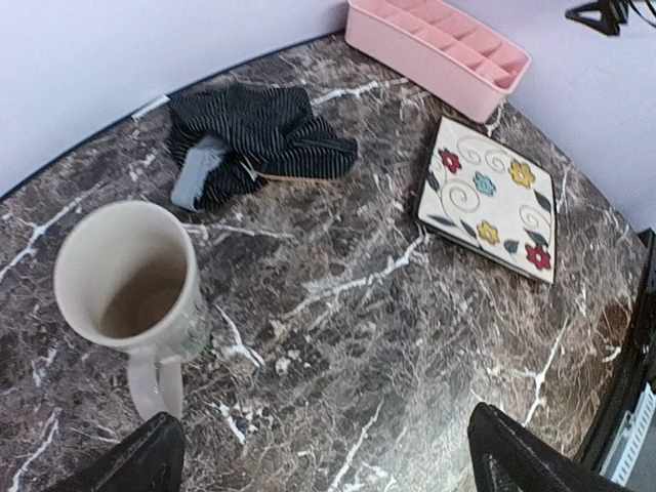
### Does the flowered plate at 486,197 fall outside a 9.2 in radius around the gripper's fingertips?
yes

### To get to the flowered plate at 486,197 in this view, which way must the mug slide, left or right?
right

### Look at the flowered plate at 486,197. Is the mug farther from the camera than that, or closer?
closer

